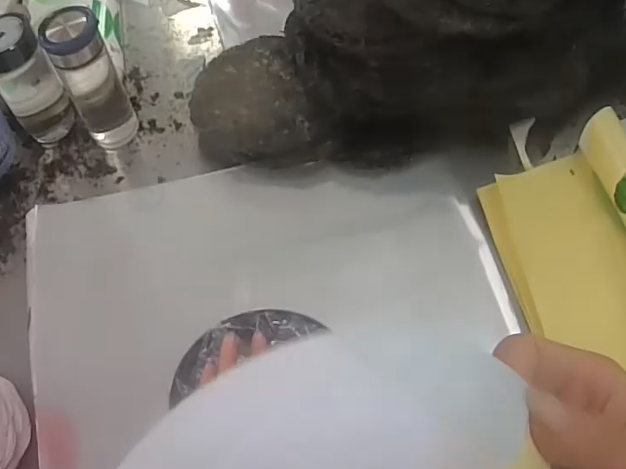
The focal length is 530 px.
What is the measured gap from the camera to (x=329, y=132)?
593mm

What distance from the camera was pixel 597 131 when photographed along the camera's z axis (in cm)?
55.8

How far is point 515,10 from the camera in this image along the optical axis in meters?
0.511

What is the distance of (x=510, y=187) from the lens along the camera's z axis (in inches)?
22.98

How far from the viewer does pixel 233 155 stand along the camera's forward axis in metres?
0.600

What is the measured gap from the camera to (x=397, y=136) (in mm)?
588

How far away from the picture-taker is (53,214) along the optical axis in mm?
576
